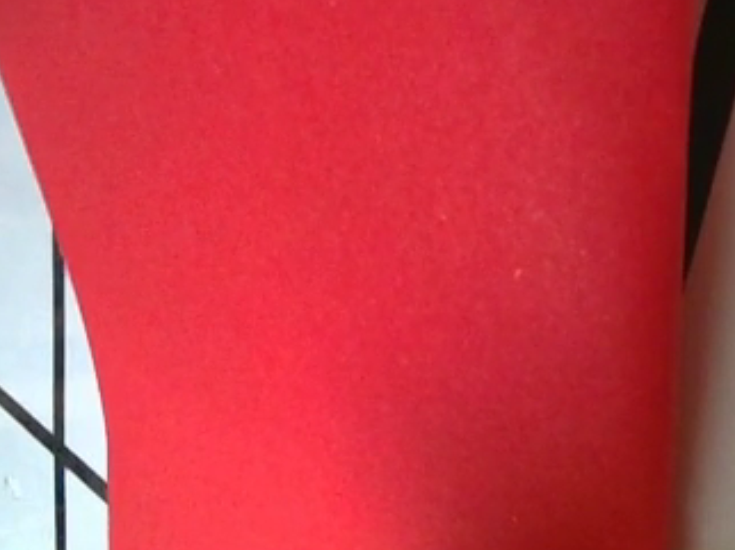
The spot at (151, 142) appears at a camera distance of 117 mm.
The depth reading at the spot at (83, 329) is 142 mm.
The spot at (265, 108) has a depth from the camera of 101 mm.
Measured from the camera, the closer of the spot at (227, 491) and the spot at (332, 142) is the spot at (332, 142).
